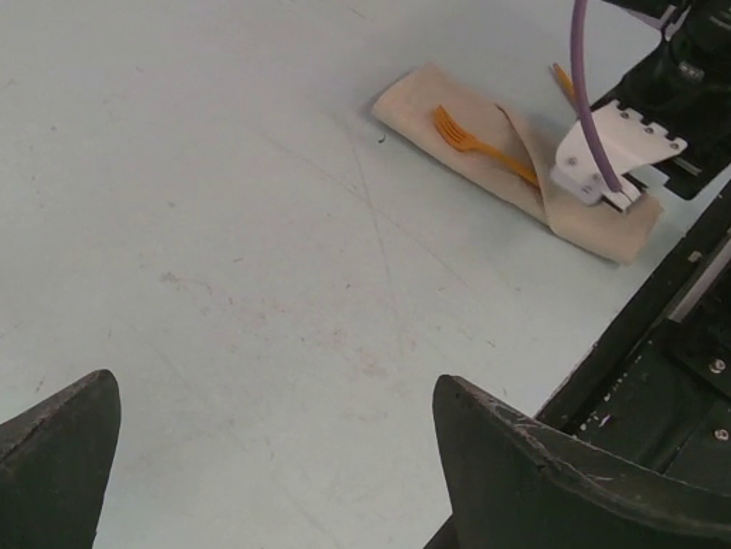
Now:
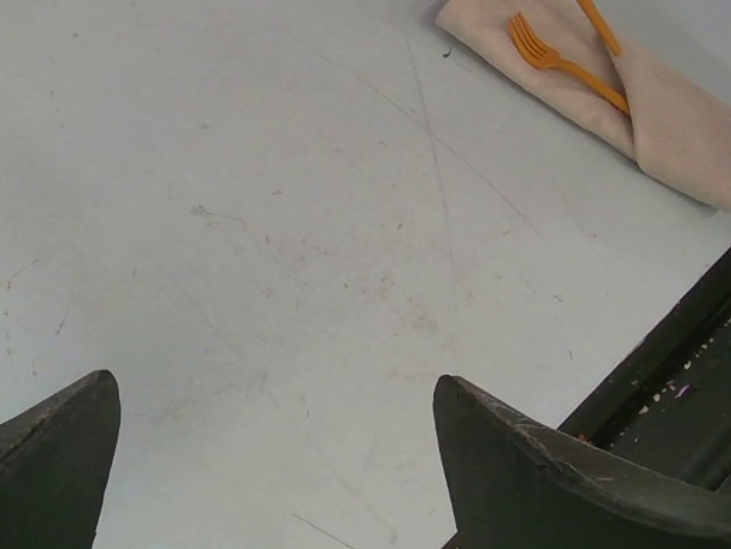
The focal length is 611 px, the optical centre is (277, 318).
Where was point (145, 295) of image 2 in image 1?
[119, 353]
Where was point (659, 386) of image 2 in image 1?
[584, 417]
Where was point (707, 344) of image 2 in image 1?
[622, 378]
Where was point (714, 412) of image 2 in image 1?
[634, 438]
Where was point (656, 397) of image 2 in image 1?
[583, 427]
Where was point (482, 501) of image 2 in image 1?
on the gripper
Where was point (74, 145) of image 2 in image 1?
[53, 222]
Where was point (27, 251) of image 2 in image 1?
[9, 317]
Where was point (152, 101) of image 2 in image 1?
[124, 183]
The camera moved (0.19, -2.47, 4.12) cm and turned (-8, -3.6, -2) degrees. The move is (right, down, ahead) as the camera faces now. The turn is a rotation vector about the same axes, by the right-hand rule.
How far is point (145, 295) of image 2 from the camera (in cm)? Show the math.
Same point in image 1: (119, 353)
Lens distortion: small
Corrected for the turn = (119, 353) rotated by (8, 3.6, 2) degrees = (159, 263)
Disparity in y = 263 - 295 = -32 px
Pixels from centre = 263 - 318 = -55 px
Depth = (focal length * move down - pixels from centre * move ahead) / disparity = (611 * (-2.47) - (-55) * 4.12) / (-32) = (-1509.17 - (-226.6)) / (-32) = -1282.57 / (-32) = 40.1 cm
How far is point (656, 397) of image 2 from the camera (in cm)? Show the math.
Same point in image 1: (583, 427)
Lens distortion: small
Corrected for the turn = (583, 427) rotated by (8, 3.6, 2) degrees = (624, 354)
Disparity in y = 354 - 397 = -43 px
Pixels from centre = 354 - 318 = 36 px
Depth = (focal length * move down - pixels from centre * move ahead) / disparity = (611 * (-2.47) - 36 * 4.12) / (-43) = (-1509.17 - 148.32) / (-43) = -1657.49 / (-43) = 38.5 cm
